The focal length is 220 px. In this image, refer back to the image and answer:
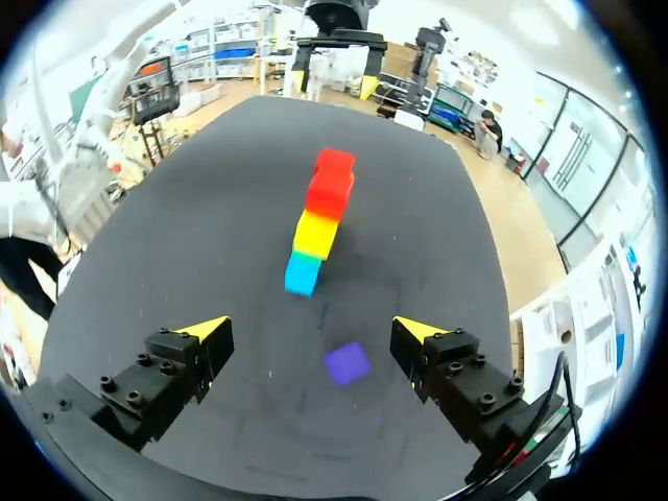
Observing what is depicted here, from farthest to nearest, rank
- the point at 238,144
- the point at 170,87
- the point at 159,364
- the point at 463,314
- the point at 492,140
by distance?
the point at 492,140, the point at 170,87, the point at 238,144, the point at 463,314, the point at 159,364

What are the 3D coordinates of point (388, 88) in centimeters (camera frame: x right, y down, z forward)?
(111.1, -249.5, 277.8)

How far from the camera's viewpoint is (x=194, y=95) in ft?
6.80

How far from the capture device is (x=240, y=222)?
277mm

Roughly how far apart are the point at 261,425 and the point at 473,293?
0.31 meters

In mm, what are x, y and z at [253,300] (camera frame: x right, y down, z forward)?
(-70, 60, 219)

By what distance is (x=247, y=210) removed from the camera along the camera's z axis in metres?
0.29

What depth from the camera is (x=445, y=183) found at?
1.359ft

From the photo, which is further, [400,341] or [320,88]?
[320,88]

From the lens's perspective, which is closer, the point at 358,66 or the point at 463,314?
the point at 463,314

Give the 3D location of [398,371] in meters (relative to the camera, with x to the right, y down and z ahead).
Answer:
(0.081, 0.133, 0.191)

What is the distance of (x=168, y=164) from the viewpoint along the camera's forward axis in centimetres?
33.8

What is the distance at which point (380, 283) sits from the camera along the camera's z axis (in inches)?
9.91

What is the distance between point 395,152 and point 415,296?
34.3 centimetres

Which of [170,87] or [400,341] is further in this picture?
[170,87]

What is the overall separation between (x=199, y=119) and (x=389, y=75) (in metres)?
2.88

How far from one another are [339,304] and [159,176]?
1.241 ft

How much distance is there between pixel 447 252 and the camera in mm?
297

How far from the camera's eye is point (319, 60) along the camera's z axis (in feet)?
5.84

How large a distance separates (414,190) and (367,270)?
0.21 metres

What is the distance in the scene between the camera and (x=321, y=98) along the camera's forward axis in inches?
110.39

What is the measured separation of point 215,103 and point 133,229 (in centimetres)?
310.3

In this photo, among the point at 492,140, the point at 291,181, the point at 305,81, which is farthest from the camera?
the point at 492,140
